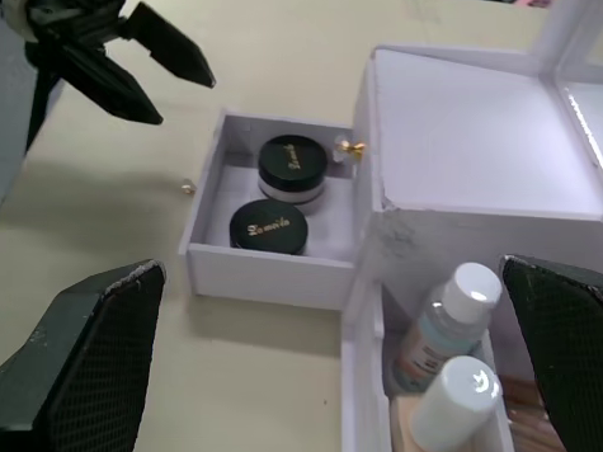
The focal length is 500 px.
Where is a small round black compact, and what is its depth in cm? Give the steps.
Pixel: (267, 225)
Endpoints: (231, 221), (307, 230)
Apparent size = √((307 − 231)² + (230 − 221)²) = 77 px
Actual size ≈ 5.0 cm
Depth = focal length × actual size / apparent size = 500 × 5.0 / 77 = 32.5 cm
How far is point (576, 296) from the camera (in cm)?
7.9
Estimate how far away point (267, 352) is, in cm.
31.6
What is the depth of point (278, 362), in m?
0.312
